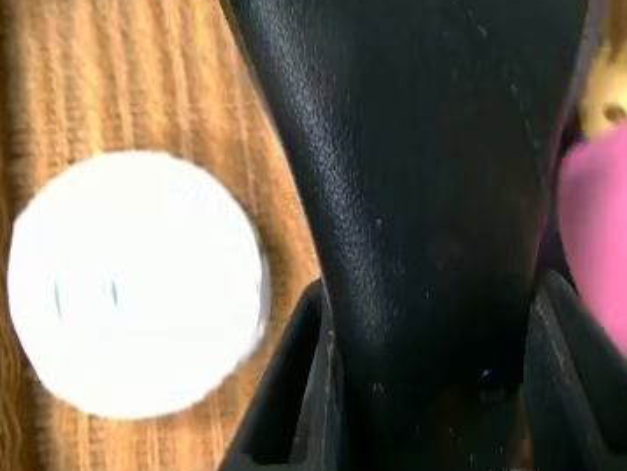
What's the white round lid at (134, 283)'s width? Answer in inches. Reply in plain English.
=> The white round lid at (134, 283) has a width of 3.9 inches.
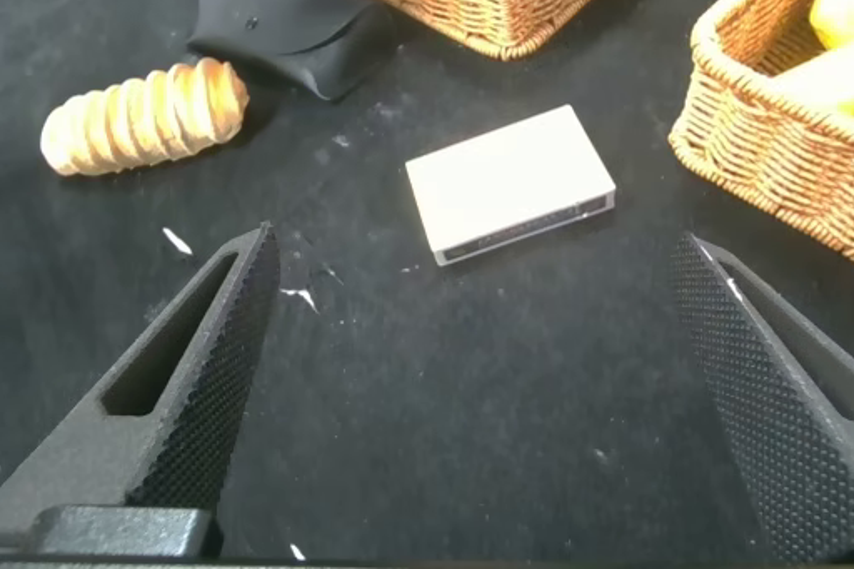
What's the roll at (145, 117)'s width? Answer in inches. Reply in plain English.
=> The roll at (145, 117) has a width of 2.3 inches.
